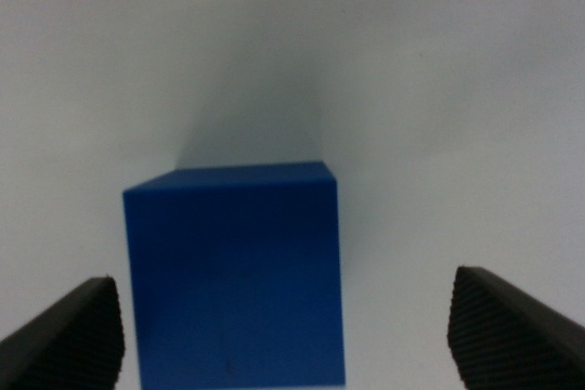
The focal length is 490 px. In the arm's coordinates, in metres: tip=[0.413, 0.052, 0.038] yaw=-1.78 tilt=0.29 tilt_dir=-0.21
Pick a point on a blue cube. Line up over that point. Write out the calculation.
Blue cube: at (233, 274)
Going straight down, the gripper lands at: (290, 322)
Gap right in the picture ≈ -0.014 m
Gap up in the picture ≈ 0.012 m
Picture right, in the arm's axes = (cos(yaw), sin(yaw)) = (cos(-1.78), sin(-1.78)) = (-0.208, -0.978)
Picture up, in the arm's axes = (-sin(yaw), cos(yaw)) = (0.978, -0.208)
Move = gap right · picture right + gap up · picture up = -0.014 · (-0.208, -0.978) + 0.012 · (0.978, -0.208) = (0.015, 0.011) m
Target = tip + move = (0.413, 0.052) + (0.015, 0.011) = (0.428, 0.063) m
Distance to move = √(0.015² + 0.011²) = 0.019 m
Lined up to begin with (within 0.02 m)? 0.019 < 0.02, so yes
